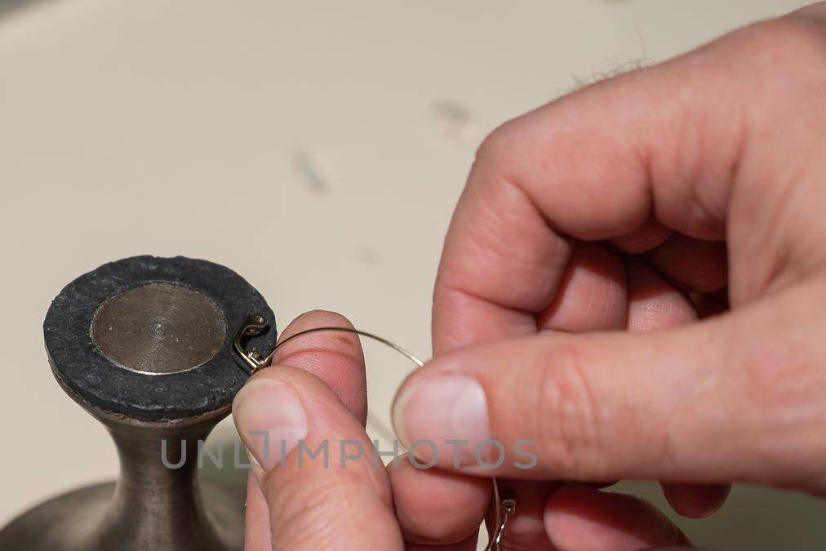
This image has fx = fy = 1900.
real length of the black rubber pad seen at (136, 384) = 4.1 cm
